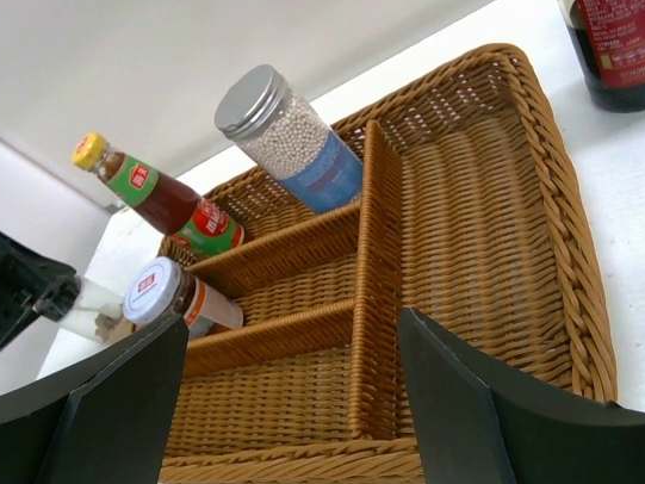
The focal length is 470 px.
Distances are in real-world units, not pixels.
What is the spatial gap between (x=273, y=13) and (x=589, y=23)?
389mm

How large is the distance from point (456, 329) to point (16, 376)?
29.78 inches

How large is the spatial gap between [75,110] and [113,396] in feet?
2.548

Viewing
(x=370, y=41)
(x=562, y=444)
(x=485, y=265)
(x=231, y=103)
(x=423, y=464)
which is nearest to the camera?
(x=562, y=444)

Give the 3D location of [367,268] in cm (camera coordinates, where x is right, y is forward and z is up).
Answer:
(2.9, 30.8, -1.8)

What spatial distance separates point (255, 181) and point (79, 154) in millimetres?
164

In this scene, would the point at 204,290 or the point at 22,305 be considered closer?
the point at 204,290

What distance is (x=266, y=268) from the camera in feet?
1.403

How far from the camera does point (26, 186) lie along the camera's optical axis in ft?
2.766

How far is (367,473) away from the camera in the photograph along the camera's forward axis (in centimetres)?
22.8

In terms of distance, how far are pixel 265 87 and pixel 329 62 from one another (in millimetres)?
325

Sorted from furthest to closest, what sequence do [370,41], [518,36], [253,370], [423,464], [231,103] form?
[370,41]
[518,36]
[253,370]
[231,103]
[423,464]

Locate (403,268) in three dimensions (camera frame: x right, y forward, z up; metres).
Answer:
(0.060, 0.351, -0.020)

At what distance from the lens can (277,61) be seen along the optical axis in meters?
0.622

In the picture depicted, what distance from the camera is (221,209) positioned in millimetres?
514

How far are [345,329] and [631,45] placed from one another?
24.4 centimetres

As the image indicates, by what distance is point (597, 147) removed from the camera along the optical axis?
321mm

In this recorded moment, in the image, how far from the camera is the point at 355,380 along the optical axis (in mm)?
261

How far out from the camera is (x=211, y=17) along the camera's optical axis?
580mm

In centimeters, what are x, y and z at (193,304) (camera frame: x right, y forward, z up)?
(-10.9, 39.1, -5.3)

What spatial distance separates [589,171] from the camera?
31.5cm

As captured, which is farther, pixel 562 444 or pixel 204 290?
pixel 204 290

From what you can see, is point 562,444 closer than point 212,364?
Yes
